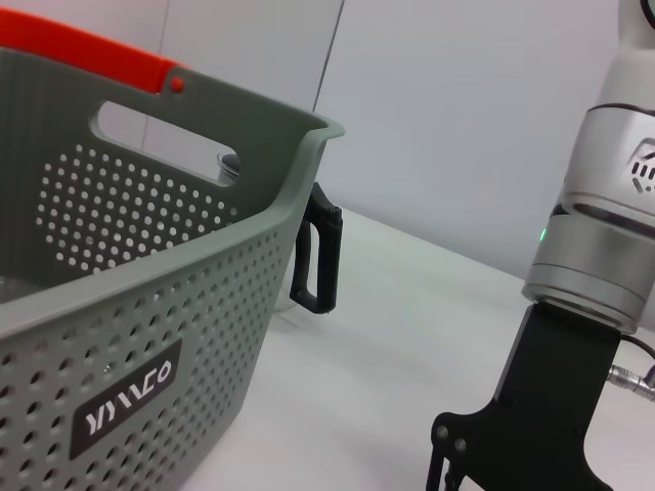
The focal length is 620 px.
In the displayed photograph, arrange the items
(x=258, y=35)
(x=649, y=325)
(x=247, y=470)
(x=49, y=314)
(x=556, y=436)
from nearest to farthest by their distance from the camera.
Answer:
1. (x=49, y=314)
2. (x=556, y=436)
3. (x=247, y=470)
4. (x=258, y=35)
5. (x=649, y=325)

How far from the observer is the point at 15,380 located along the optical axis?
0.165 meters

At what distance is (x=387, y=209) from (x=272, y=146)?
1.928ft

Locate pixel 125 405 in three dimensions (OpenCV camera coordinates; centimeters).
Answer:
(-6.9, 5.5, 22.2)

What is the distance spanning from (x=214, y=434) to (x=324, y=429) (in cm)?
9.9

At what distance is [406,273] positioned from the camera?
0.757 meters

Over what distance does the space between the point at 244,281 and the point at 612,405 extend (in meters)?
0.437

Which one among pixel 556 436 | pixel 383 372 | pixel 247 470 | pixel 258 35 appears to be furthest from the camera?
pixel 258 35

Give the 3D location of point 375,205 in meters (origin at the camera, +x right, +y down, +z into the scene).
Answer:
(0.083, -0.069, 0.960)

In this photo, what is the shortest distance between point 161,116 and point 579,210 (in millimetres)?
258

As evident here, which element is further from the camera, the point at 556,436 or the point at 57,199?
the point at 57,199

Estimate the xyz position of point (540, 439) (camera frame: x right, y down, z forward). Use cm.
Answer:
(10.5, 9.0, 29.9)

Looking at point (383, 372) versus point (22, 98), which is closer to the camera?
point (22, 98)

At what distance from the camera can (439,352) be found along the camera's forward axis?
577mm

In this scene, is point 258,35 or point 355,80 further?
point 355,80

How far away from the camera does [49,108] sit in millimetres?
419

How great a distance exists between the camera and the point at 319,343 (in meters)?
0.527

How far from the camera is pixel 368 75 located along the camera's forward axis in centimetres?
90.8

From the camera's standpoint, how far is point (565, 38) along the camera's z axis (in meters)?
0.809

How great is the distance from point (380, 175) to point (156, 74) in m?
0.576

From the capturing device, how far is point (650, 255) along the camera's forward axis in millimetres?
301

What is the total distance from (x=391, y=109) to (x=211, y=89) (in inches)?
21.91

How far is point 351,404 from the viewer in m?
0.451
